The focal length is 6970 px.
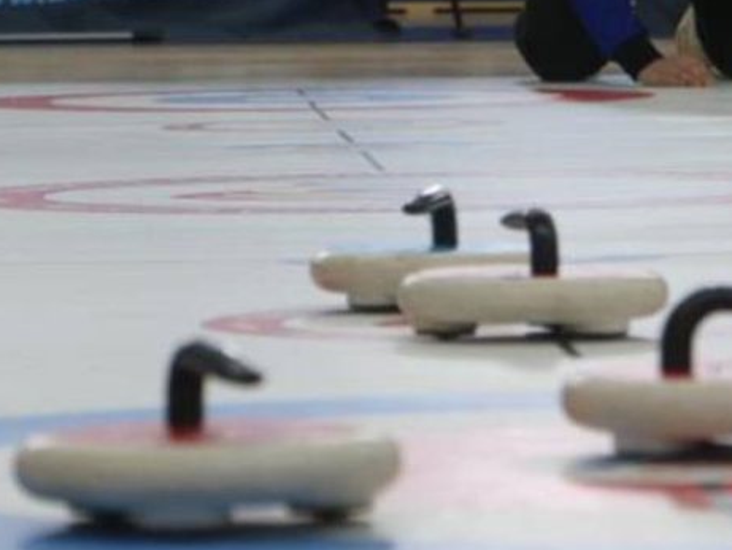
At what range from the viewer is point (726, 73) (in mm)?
14791

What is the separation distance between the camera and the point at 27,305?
612 cm

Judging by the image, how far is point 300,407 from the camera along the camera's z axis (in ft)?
15.5

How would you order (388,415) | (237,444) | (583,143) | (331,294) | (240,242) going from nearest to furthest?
(237,444) → (388,415) → (331,294) → (240,242) → (583,143)

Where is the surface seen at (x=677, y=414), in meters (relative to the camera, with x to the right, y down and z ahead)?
(0.18, 0.08, 3.95)

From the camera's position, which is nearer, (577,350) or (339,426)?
(339,426)

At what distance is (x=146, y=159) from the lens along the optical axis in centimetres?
1018

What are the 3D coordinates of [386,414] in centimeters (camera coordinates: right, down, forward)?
(1, 9, 464)

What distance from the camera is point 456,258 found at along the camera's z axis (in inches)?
227

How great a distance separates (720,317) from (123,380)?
35.4 inches

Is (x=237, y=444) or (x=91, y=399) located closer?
(x=237, y=444)

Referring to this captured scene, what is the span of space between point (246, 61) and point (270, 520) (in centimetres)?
1413

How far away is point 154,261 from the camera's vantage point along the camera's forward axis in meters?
6.97

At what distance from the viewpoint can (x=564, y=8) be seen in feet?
48.4

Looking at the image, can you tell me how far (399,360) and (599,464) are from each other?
42.9 inches

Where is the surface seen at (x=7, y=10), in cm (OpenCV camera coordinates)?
(-107, -79, 2071)

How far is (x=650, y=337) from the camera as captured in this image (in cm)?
544

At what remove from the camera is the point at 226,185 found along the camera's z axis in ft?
29.8

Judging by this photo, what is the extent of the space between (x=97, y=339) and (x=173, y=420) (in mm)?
1999

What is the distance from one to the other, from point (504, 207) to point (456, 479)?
4227mm

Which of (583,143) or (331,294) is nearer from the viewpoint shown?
(331,294)

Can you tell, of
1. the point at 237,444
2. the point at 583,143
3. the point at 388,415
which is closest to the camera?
the point at 237,444

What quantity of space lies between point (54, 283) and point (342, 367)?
1396mm
